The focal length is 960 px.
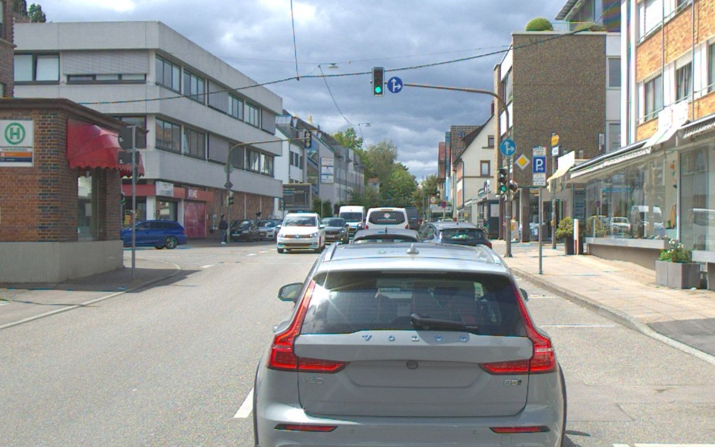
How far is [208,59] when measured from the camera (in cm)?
6637

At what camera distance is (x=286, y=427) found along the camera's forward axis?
5019mm

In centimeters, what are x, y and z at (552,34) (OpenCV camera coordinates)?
(1064, -977, 5166)

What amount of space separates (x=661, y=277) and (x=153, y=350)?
13.0 meters

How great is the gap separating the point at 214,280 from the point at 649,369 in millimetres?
16268

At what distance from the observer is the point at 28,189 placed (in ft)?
77.2

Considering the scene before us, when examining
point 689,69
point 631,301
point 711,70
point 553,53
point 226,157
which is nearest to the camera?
point 631,301

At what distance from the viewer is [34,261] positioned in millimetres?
23418

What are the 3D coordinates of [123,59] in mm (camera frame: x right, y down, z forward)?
(-13790, -9219, 57533)

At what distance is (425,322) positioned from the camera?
22.5 ft

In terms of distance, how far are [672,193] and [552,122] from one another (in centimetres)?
2643

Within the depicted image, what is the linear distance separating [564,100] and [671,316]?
38.2m

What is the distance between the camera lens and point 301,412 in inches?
197

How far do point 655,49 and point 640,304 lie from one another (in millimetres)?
18069

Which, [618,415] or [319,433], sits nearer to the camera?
[319,433]

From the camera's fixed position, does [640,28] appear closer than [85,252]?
No

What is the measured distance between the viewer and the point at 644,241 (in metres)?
24.0

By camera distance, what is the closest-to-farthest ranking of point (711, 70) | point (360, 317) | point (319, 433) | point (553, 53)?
point (319, 433), point (360, 317), point (711, 70), point (553, 53)

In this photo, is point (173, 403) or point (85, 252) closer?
point (173, 403)

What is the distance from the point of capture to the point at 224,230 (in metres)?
58.2

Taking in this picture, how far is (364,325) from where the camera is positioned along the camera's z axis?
5754 millimetres

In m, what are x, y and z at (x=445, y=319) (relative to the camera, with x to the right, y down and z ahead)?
(0.62, 0.65, 6.74)

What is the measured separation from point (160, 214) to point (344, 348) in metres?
56.0
